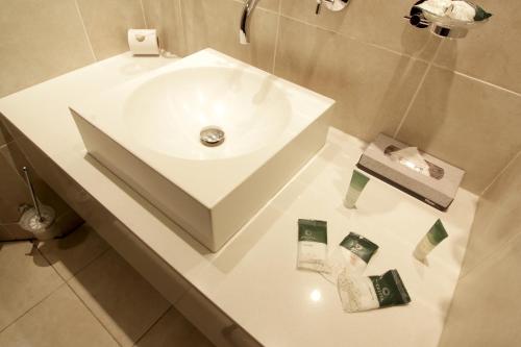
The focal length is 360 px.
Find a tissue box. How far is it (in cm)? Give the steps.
Pixel: (410, 176)
Opposite edges: (364, 152), (455, 192)
Size in pixels = sqrt((455 - 364)^2 + (192 - 152)^2) = 99 px
True size ≈ 22.8 cm
Distance = focal length * true size / size in pixels = 360 * 22.8 / 99 = 82.9 cm
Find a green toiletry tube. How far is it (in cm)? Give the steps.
Pixel: (430, 241)
Opposite edges: (417, 258), (442, 223)
Size in pixels = sqrt((442 - 417)^2 + (258 - 223)^2) = 43 px
True size ≈ 8.2 cm
Distance = focal length * true size / size in pixels = 360 * 8.2 / 43 = 68.7 cm
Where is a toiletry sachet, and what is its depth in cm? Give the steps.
Pixel: (371, 291)
Opposite edges: (339, 292), (406, 291)
Size in pixels = sqrt((406 - 339)^2 + (292 - 291)^2) = 67 px
True size ≈ 12.3 cm
Distance = focal length * true size / size in pixels = 360 * 12.3 / 67 = 66.1 cm
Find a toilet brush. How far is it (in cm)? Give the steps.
Pixel: (38, 215)
Opposite edges: (23, 167), (45, 239)
Size in pixels = sqrt((45 - 23)^2 + (239 - 167)^2) = 75 px
True size ≈ 27.8 cm
Distance = focal length * true size / size in pixels = 360 * 27.8 / 75 = 133.4 cm
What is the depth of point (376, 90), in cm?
85.5
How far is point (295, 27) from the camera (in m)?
0.90
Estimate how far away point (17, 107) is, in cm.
96.3
